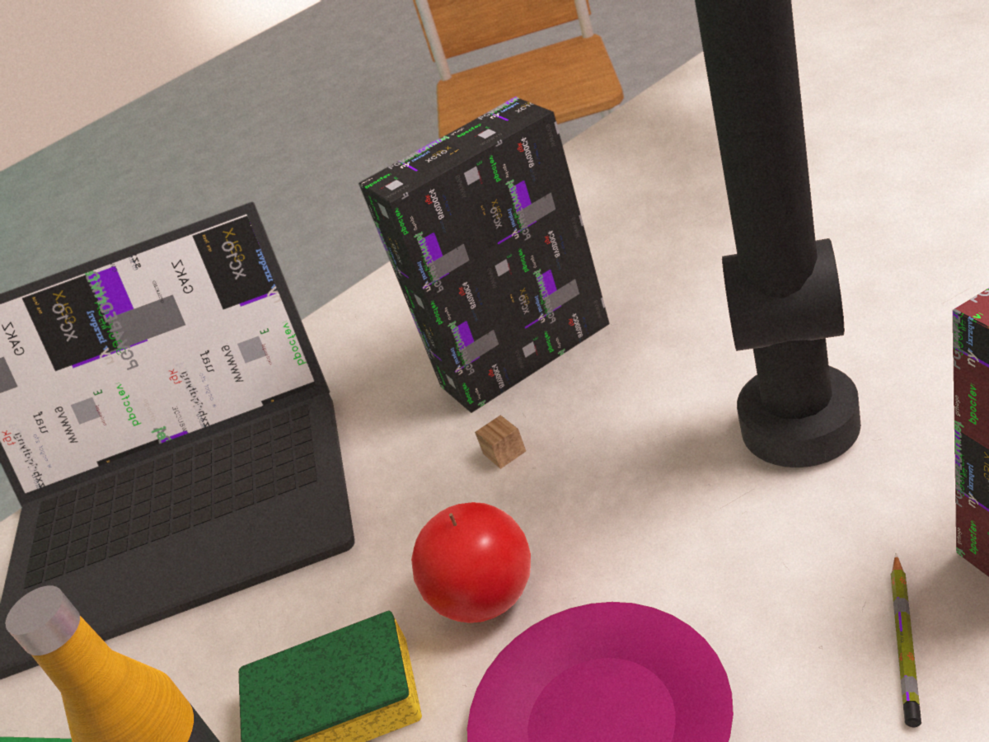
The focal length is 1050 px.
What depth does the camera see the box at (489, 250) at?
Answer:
85.9 centimeters.
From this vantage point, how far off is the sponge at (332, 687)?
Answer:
68.9 centimeters.
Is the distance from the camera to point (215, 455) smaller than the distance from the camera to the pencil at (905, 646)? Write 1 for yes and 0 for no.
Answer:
0
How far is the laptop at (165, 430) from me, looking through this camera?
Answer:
97.9 centimeters.
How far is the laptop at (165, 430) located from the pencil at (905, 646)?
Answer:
66.4 centimeters.
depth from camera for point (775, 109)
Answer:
59.5 centimeters.
